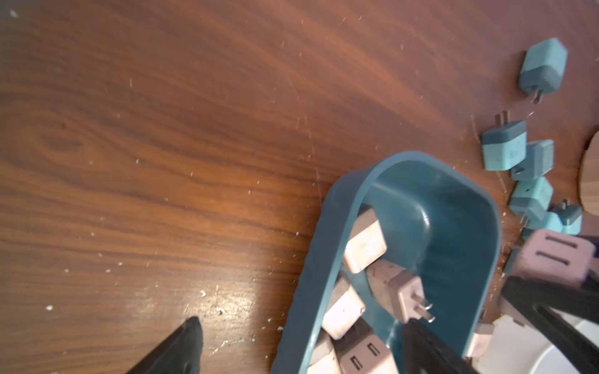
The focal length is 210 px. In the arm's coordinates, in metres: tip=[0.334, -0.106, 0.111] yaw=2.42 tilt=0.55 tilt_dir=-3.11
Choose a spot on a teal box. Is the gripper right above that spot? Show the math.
Teal box: pixel (533, 192)
Spot straight below the gripper: (256, 246)
Error right in the image: about 0.357 m
Error up in the image: about 0.032 m
Image right, in the arm's axes = (cos(yaw), sin(yaw)) = (cos(2.42), sin(2.42)) = (-0.751, 0.661)
Image up, in the arm's axes = (-sin(yaw), cos(yaw)) = (-0.661, -0.751)
Move = error right * image right + error up * image up = 0.357 * (-0.751, 0.661) + 0.032 * (-0.661, -0.751) = (-0.289, 0.212) m
Target = tip + move = (0.334, -0.106) + (-0.289, 0.212) = (0.045, 0.106) m
Length of the move = sqrt((-0.289)^2 + 0.212^2) = 0.358 m
Lined up (within 0.02 m)? 0.358 >= 0.02, so no
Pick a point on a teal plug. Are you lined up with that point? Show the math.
Teal plug: pixel (504, 139)
Spot straight below the gripper: (256, 246)
Error right in the image: about 0.269 m
Error up in the image: about 0.091 m
Image right, in the arm's axes = (cos(yaw), sin(yaw)) = (cos(2.42), sin(2.42)) = (-0.751, 0.661)
Image up, in the arm's axes = (-sin(yaw), cos(yaw)) = (-0.661, -0.751)
Move = error right * image right + error up * image up = 0.269 * (-0.751, 0.661) + 0.091 * (-0.661, -0.751) = (-0.262, 0.109) m
Target = tip + move = (0.334, -0.106) + (-0.262, 0.109) = (0.072, 0.003) m
Length of the move = sqrt((-0.262)^2 + 0.109^2) = 0.284 m
Lined up (within 0.02 m)? 0.284 >= 0.02, so no
